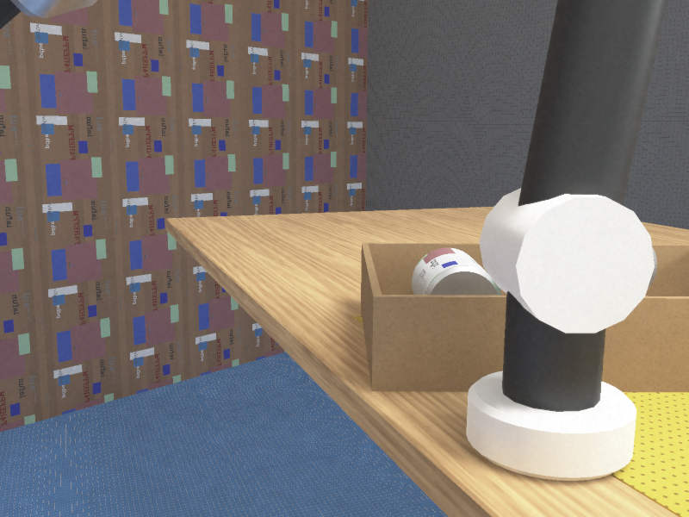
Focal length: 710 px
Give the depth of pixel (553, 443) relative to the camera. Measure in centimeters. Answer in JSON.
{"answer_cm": 40.4}
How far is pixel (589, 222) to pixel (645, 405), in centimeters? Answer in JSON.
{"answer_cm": 20.7}
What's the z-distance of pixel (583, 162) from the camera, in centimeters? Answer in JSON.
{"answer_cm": 39.7}
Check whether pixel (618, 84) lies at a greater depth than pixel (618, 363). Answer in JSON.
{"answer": false}
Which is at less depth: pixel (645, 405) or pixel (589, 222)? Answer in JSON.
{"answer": "pixel (589, 222)"}
